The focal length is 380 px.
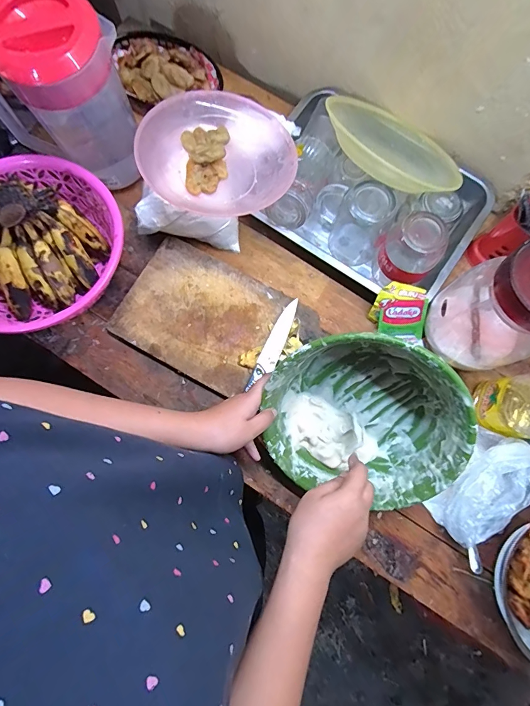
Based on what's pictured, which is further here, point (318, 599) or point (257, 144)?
point (257, 144)

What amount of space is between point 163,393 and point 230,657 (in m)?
0.363

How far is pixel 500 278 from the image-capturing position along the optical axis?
1.378 feet

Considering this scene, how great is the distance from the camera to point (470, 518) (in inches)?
18.98

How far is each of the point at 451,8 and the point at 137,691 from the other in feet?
2.273

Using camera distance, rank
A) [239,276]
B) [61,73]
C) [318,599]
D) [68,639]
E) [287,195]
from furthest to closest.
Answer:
[239,276], [287,195], [61,73], [318,599], [68,639]

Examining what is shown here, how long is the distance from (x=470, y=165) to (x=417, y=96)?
0.133m

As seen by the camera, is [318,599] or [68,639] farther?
[318,599]

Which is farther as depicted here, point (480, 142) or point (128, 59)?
point (128, 59)

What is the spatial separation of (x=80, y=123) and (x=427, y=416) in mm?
622

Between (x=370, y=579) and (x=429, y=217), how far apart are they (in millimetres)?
1145

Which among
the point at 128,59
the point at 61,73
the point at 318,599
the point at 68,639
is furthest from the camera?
the point at 128,59

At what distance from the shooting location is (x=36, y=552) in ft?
0.645

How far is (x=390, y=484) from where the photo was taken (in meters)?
0.497

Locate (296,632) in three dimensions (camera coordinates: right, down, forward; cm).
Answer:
(2.8, 25.0, 33.8)

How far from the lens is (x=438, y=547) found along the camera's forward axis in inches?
20.85

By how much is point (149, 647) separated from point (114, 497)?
90 millimetres

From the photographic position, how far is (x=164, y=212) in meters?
0.534

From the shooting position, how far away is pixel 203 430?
1.367 ft

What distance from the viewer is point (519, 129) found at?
20.11 inches

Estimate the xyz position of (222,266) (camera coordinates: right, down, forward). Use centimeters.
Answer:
(-6.6, -13.6, 59.2)

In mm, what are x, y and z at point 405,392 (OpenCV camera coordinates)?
(185, 52, 498)

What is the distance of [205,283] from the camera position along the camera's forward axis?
581 mm
